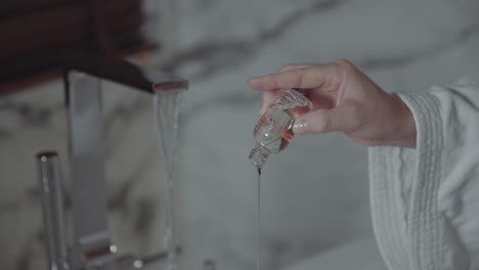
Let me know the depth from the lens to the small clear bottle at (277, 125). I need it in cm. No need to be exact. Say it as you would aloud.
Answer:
One hundred three centimetres.
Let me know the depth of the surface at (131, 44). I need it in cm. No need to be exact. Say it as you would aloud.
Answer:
One hundred fifty-two centimetres.
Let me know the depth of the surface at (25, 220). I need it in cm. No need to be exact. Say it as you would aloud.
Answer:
One hundred forty-five centimetres.
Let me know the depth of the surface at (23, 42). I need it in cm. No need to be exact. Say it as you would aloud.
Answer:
One hundred thirty-eight centimetres.
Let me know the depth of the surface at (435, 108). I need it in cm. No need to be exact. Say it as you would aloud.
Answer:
One hundred seventeen centimetres.
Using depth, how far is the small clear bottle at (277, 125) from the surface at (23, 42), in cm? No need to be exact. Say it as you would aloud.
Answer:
Forty-seven centimetres.
